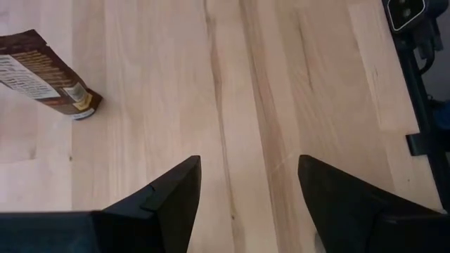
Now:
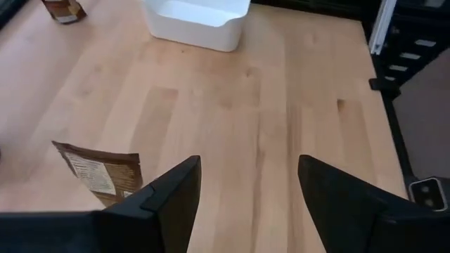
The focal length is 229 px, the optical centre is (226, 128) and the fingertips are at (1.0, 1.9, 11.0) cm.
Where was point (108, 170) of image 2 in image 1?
[24, 64]
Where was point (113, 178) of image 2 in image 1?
[39, 74]
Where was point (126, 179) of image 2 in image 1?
[51, 71]
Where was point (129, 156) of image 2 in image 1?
[24, 35]
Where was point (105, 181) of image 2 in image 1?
[38, 83]
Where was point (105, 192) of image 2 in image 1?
[49, 97]
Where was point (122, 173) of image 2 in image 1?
[41, 63]
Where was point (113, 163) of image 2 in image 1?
[20, 52]
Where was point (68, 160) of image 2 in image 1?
out of view
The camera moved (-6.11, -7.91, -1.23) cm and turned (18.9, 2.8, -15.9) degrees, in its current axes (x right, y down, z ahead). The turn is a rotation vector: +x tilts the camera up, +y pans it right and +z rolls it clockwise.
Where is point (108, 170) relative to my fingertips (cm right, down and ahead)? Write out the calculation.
Match in image 1: (24, 64)
Lens distortion: small
With the camera's turn undone = (24, 64) rotated by (-18.9, -2.8, 15.9) degrees = (34, 87)
Disparity in y = 87 - 170 = -83 px
Pixels from centre = 87 - 128 = -41 px
Depth = (focal length * move down - pixels from centre * move ahead) / disparity = (229 * (-7.91) - (-41) * (-1.23)) / (-83) = (-1811.39 - 50.43) / (-83) = -1861.82 / (-83) = 22.4 cm
Right of the camera: about -11.7 cm
Down from the camera: about 4.1 cm
From the fingertips = (right, down, depth) - fingertips = (-11.7, 4.1, 22.4) - (1.0, 1.9, 11.0) = (-12.7, 2.2, 11.4) cm
Between the fingers? no
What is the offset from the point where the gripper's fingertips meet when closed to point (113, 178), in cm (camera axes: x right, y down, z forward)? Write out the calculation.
Match in image 1: (39, 74)
Lens distortion: small
With the camera's turn undone = (39, 74) rotated by (-18.9, -2.8, 15.9) degrees = (43, 99)
Disparity in y = 99 - 178 = -79 px
Pixels from centre = 99 - 128 = -29 px
Depth = (focal length * move down - pixels from centre * move ahead) / disparity = (229 * (-7.91) - (-29) * (-1.23)) / (-79) = (-1811.39 - 35.67) / (-79) = -1847.06 / (-79) = 23.4 cm
Right of the camera: about -11.7 cm
Down from the camera: about 5.1 cm
From the fingertips = (right, down, depth) - fingertips = (-11.7, 5.1, 23.4) - (1.0, 1.9, 11.0) = (-12.7, 3.2, 12.4) cm
Between the fingers? no
